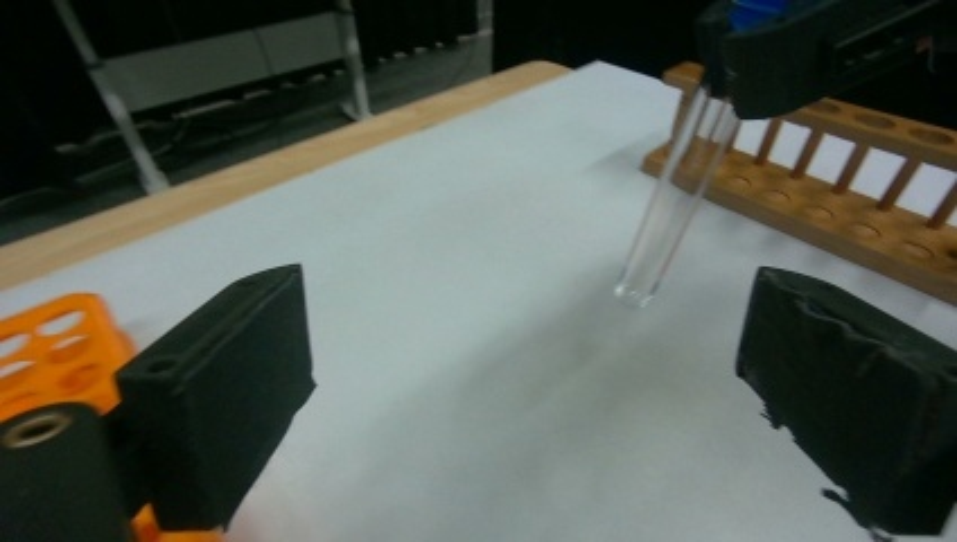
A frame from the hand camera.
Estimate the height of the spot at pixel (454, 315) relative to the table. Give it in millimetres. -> 0 mm
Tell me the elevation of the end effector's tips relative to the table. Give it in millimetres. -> 139 mm
